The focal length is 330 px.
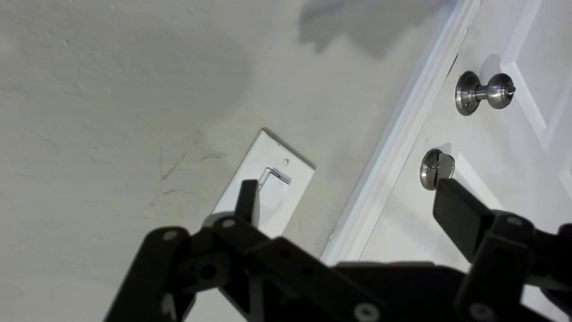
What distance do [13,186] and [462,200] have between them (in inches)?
10.74

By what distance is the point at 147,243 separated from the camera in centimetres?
10.3

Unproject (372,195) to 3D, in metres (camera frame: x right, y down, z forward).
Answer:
(0.102, 0.040, 0.398)

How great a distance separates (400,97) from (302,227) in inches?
8.33

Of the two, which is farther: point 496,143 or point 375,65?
point 496,143

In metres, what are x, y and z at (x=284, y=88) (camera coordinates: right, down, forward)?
(-0.003, -0.073, 0.327)

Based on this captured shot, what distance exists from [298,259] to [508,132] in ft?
2.20

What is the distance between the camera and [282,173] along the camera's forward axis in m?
0.33

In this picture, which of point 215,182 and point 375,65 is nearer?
point 215,182

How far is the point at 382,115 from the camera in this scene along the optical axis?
0.41m

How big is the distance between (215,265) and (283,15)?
0.899 feet

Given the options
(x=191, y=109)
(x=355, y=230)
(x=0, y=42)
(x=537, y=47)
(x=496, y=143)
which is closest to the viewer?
(x=0, y=42)

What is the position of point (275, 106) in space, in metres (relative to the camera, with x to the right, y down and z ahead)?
(-0.013, -0.055, 0.323)

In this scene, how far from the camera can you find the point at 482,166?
0.57 meters

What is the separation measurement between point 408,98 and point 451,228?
300mm

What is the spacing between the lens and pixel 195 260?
110 millimetres

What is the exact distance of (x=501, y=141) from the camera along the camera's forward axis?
603 millimetres

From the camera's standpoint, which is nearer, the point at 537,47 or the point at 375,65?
the point at 375,65

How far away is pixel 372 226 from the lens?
1.368ft

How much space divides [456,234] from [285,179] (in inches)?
8.03

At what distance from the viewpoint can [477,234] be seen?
0.13 m

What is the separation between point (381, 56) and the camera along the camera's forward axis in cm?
39.7

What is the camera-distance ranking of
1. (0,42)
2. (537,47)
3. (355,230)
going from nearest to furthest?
(0,42)
(355,230)
(537,47)
